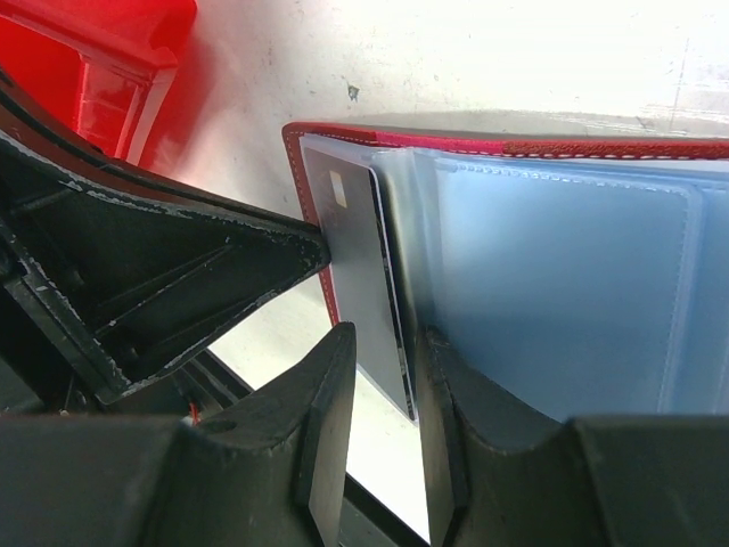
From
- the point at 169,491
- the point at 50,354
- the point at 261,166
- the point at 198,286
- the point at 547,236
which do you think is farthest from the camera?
the point at 261,166

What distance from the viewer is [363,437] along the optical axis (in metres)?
0.254

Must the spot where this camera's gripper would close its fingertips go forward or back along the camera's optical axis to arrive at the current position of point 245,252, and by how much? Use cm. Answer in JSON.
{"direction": "forward", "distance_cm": 2.2}

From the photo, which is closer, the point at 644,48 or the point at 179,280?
the point at 644,48

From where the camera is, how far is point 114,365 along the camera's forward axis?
153 mm

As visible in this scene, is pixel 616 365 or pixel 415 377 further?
pixel 415 377

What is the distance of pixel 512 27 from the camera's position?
0.103m

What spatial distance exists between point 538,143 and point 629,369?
0.052 m

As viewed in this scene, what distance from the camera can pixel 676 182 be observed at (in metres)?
0.082

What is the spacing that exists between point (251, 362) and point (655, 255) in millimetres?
293

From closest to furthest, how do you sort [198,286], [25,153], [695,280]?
[695,280] → [25,153] → [198,286]

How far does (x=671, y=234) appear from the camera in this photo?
84mm

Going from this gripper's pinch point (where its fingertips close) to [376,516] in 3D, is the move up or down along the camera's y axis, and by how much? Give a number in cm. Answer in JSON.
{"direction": "down", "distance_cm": 12.9}

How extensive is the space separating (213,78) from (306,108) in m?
0.063

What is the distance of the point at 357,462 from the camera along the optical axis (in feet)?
0.904

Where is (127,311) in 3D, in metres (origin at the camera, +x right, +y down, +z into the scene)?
(-0.073, 0.012, 0.156)

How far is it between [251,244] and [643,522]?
0.154m

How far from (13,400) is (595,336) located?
5.88 inches

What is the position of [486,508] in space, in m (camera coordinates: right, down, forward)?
(0.014, 0.026, 0.055)

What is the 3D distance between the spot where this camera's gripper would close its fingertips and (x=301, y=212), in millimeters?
75

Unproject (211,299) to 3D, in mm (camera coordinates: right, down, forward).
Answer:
(-52, 9, 172)

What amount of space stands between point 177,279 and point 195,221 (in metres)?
0.020

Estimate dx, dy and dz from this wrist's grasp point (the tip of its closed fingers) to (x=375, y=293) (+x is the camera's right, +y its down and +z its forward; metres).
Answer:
(-0.002, -0.012, 0.012)

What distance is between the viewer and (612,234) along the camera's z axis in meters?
0.093

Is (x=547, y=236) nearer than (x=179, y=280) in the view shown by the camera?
Yes

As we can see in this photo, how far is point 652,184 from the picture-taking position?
0.085 m

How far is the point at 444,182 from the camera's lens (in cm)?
12.3
